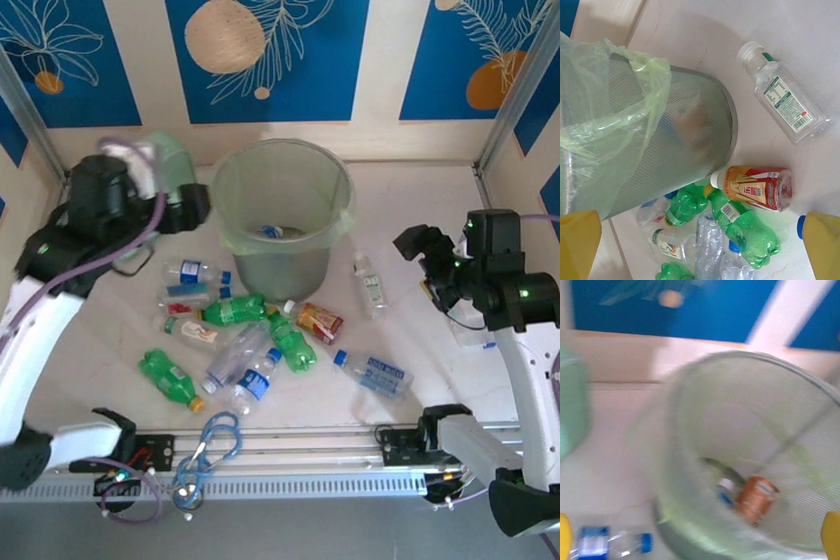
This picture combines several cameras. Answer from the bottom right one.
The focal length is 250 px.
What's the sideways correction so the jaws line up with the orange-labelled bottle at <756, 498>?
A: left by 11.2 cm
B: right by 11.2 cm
B
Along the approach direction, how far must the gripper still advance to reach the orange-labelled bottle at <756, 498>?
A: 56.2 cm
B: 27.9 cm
B
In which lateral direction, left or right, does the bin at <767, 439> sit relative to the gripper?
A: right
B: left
A
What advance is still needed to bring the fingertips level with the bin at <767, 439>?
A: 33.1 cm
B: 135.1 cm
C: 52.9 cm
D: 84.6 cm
A
